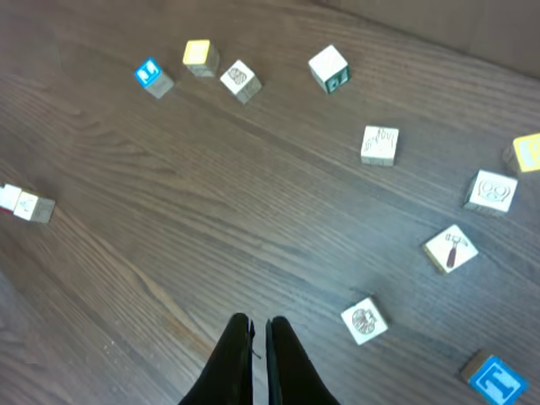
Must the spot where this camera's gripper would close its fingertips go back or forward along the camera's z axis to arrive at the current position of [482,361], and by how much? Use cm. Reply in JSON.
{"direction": "forward", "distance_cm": 19.1}

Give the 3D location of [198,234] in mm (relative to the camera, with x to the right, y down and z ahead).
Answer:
(-79, 36, 407)

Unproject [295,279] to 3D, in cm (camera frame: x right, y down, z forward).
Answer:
(2.5, 7.7, 36.5)

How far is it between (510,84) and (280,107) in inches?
8.88

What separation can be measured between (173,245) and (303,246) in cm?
14.9

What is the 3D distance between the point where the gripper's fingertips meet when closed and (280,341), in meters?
0.018

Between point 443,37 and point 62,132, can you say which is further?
point 62,132

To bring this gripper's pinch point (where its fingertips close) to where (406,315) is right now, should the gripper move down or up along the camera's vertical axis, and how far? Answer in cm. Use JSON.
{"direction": "down", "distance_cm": 6.8}

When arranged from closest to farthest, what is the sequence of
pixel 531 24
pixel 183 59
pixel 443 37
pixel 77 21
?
pixel 531 24
pixel 443 37
pixel 183 59
pixel 77 21

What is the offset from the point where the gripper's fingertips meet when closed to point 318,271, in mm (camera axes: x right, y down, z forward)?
(49, 34, 265)

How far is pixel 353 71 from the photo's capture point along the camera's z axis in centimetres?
39.2

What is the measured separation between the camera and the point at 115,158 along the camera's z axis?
1.523 ft

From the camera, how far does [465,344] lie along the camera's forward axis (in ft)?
1.019

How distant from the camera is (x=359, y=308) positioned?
1.030ft

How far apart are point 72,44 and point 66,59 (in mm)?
24

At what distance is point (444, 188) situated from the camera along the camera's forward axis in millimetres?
341

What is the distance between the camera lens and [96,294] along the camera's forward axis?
432 millimetres

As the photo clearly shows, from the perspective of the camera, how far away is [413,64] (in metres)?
0.374

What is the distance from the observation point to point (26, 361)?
17.43 inches

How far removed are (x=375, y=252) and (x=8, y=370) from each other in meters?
0.465

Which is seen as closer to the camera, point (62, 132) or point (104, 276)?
point (104, 276)

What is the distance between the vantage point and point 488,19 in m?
0.314

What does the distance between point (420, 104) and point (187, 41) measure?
29.8 centimetres

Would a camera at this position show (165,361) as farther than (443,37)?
Yes

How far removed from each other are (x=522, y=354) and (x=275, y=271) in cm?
22.2

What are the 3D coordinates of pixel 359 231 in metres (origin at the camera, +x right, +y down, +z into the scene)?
(0.087, 0.028, 0.356)

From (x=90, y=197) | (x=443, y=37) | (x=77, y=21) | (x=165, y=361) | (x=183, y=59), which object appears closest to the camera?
(x=443, y=37)
